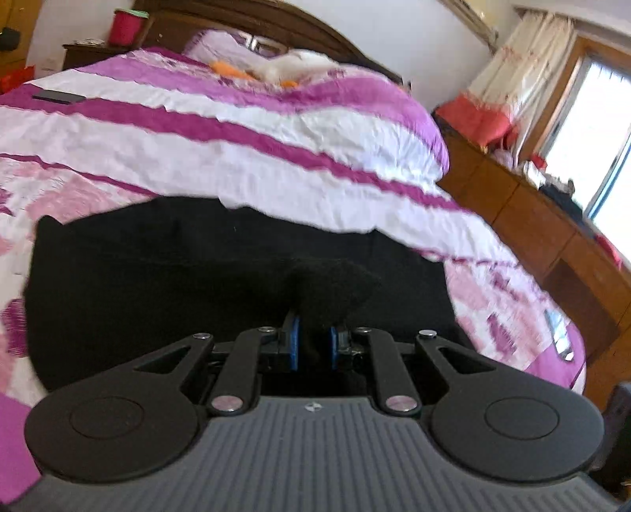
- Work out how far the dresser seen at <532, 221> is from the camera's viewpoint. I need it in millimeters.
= 1394
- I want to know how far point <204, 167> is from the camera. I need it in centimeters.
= 41.3
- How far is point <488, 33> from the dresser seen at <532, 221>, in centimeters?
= 182.5
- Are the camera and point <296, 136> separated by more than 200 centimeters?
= nope
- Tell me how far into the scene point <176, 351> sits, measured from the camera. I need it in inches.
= 3.3
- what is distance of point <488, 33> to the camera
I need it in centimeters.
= 176.5
